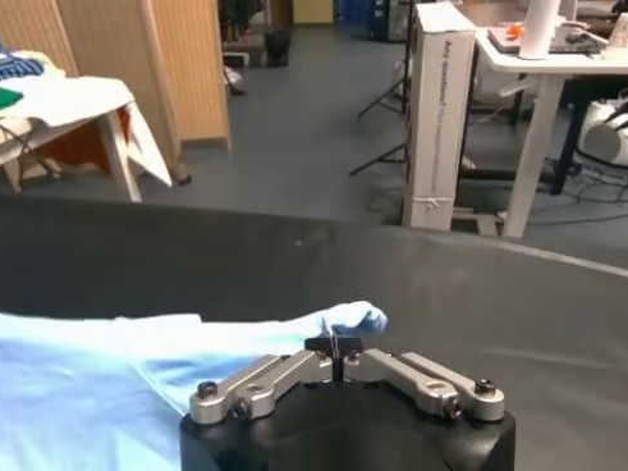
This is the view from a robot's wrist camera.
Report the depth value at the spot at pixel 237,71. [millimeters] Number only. 4577
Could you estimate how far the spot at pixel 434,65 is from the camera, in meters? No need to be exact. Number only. 0.98
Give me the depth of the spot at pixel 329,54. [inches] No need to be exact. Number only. 196
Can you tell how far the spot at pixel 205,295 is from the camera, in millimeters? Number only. 367
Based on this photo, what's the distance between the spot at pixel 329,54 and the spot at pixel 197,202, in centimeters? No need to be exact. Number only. 353
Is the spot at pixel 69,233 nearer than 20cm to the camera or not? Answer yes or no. no
